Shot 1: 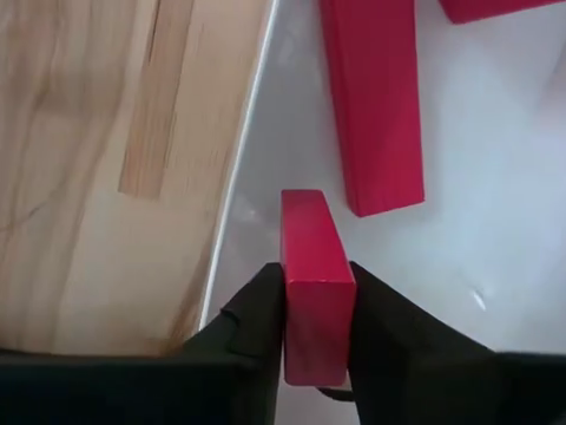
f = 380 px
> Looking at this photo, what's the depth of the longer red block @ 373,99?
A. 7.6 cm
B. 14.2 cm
B
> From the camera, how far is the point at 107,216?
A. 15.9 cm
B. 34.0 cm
A
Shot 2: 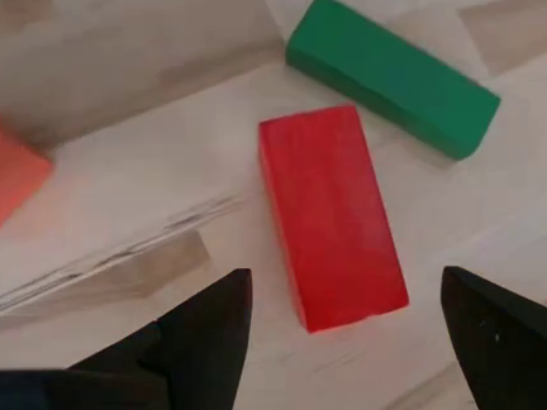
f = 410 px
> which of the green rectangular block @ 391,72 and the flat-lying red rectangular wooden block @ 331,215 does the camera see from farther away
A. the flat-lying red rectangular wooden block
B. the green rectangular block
B
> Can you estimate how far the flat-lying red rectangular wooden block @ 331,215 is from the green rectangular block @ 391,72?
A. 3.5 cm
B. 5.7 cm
B
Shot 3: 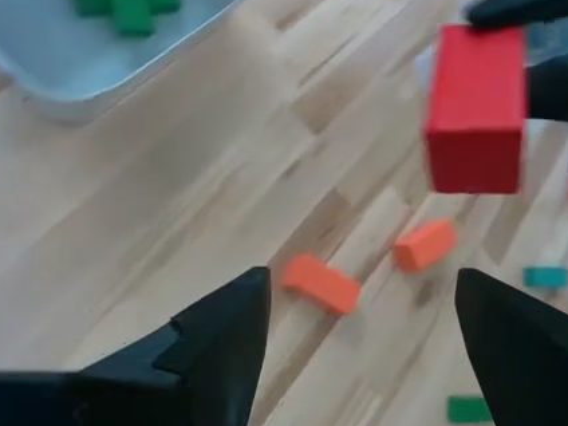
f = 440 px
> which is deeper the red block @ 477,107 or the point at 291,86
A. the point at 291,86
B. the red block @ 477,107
A
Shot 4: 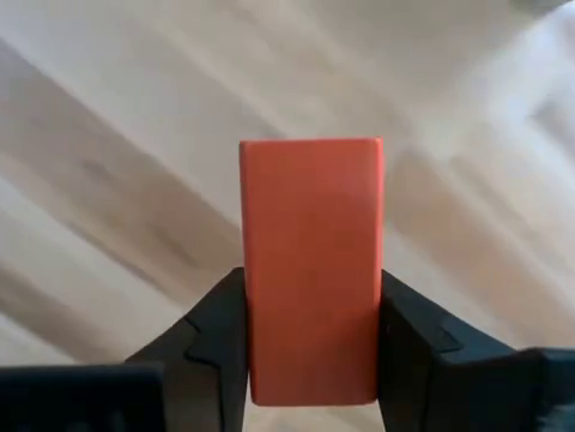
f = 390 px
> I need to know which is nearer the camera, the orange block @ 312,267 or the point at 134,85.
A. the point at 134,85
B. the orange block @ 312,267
B
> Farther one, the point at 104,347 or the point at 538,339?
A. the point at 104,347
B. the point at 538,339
B
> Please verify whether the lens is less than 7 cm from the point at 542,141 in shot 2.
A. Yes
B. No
B
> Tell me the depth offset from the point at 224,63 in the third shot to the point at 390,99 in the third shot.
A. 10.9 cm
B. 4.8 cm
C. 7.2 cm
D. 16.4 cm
C
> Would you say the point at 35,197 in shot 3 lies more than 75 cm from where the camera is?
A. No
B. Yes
A
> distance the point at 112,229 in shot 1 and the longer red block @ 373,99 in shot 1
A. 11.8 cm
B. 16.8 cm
A
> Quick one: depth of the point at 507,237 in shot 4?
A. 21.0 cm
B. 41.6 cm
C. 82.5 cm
A
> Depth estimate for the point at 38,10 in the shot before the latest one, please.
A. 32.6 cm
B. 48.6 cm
A
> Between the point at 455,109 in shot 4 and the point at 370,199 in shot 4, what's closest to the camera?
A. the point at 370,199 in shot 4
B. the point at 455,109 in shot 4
A
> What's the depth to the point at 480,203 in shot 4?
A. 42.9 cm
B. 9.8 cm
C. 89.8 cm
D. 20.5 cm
D
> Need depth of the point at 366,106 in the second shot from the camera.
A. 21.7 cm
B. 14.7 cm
B
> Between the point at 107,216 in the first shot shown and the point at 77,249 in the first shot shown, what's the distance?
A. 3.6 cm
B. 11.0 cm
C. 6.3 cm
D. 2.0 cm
D
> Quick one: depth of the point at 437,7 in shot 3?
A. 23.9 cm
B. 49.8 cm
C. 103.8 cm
B
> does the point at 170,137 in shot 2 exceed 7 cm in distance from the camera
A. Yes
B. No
A
